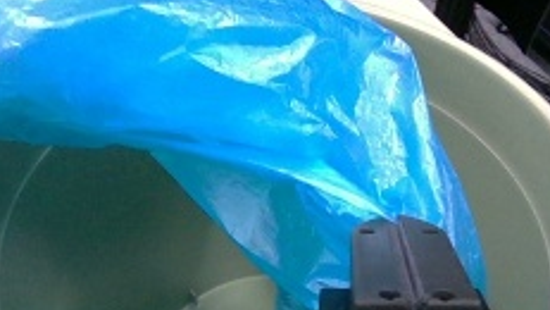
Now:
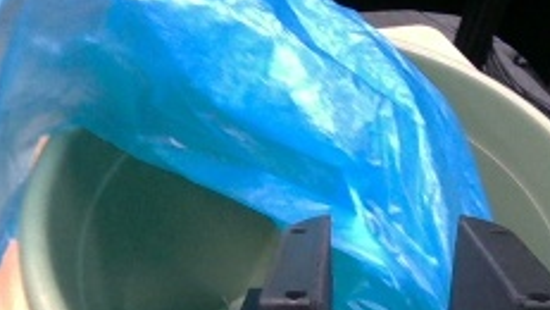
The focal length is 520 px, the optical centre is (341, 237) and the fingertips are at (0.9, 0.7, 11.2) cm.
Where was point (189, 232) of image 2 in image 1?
[134, 228]
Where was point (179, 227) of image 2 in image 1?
[122, 221]
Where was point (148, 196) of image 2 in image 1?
[82, 192]
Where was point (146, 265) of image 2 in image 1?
[84, 267]
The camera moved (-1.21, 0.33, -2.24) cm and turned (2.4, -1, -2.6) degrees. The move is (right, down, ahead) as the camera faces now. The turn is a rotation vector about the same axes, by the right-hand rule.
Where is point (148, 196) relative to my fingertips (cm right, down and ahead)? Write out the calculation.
In image 1: (82, 192)
Lens distortion: small
Corrected for the turn = (82, 192) rotated by (-2.4, 1, 2.6) degrees = (96, 203)
Disparity in x = 96 - 148 = -52 px
Pixels from centre = 96 - 341 = -245 px
Depth = (focal length * move right - pixels from centre * move ahead) / disparity = (520 * (-1.21) - (-245) * (-2.24)) / (-52) = (-629.2 - 548.8) / (-52) = -1178 / (-52) = 22.7 cm
Right of the camera = (x - centre x) * depth / focal length = (148 - 341) * 22.7 / 520 = -8.4 cm
Down from the camera = (y - centre y) * depth / focal length = (196 - 237) * 22.7 / 520 = -1.8 cm
From the fingertips = (right, down, depth) - fingertips = (-8.4, -1.8, 22.7) - (0.9, 0.7, 11.2) = (-9.3, -2.5, 11.5) cm
Between the fingers? no
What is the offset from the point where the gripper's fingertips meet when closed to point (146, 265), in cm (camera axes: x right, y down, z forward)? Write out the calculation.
In image 1: (84, 267)
Lens distortion: small
Corrected for the turn = (84, 267) rotated by (-2.4, 1, 2.6) degrees = (93, 277)
Disparity in x = 93 - 146 = -53 px
Pixels from centre = 93 - 341 = -248 px
Depth = (focal length * move right - pixels from centre * move ahead) / disparity = (520 * (-1.21) - (-248) * (-2.24)) / (-53) = (-629.2 - 555.52) / (-53) = -1184.72 / (-53) = 22.4 cm
Right of the camera = (x - centre x) * depth / focal length = (146 - 341) * 22.4 / 520 = -8.4 cm
Down from the camera = (y - centre y) * depth / focal length = (265 - 237) * 22.4 / 520 = 1.2 cm
From the fingertips = (right, down, depth) - fingertips = (-8.4, 1.2, 22.4) - (0.9, 0.7, 11.2) = (-9.3, 0.5, 11.2) cm
Between the fingers? no
